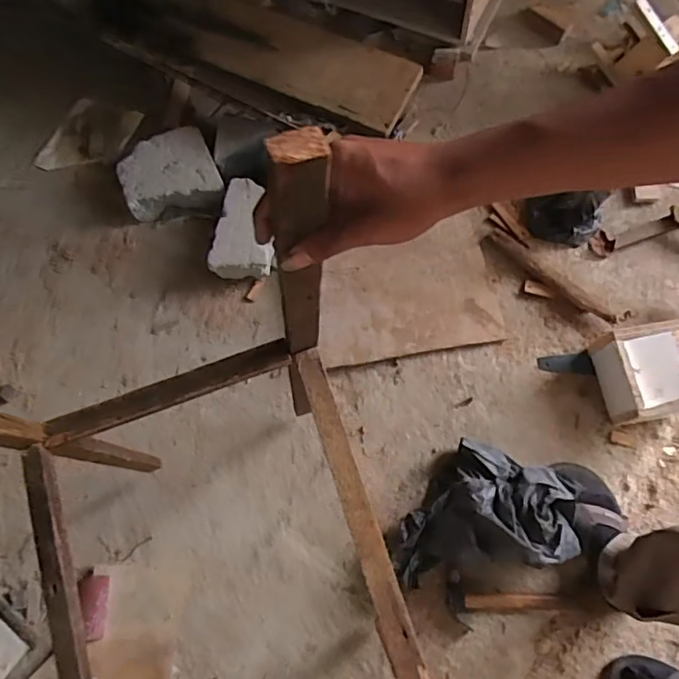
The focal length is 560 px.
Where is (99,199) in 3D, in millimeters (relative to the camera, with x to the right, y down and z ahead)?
(-527, -307, 1222)

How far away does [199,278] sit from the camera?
113.8 centimetres

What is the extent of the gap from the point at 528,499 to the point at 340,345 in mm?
423

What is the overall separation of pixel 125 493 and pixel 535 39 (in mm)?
1331

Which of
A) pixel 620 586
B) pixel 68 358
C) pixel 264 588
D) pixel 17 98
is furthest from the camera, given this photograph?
pixel 17 98

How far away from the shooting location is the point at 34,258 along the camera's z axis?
1.19 metres

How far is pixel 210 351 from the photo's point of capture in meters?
1.11

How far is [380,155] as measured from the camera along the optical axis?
0.34m

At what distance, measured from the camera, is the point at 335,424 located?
0.60m

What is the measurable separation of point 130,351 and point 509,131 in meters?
0.96

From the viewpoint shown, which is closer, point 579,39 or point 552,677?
point 552,677

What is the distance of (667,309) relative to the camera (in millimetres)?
1095

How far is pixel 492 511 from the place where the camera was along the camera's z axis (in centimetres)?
86.0

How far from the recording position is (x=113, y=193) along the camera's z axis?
1222 mm

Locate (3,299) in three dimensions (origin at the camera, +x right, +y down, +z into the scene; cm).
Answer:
(-69.8, -8.4, 115.7)

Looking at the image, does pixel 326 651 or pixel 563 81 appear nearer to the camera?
pixel 326 651

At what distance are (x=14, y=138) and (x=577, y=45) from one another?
51.38 inches

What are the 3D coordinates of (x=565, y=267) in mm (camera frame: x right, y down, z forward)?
(452, -143, 1111)

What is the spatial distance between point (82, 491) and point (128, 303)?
0.37m

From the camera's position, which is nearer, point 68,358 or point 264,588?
point 264,588

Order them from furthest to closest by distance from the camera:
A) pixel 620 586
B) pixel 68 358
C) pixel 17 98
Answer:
pixel 17 98 → pixel 68 358 → pixel 620 586

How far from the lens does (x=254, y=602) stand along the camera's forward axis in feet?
3.12

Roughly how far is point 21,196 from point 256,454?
31.52 inches
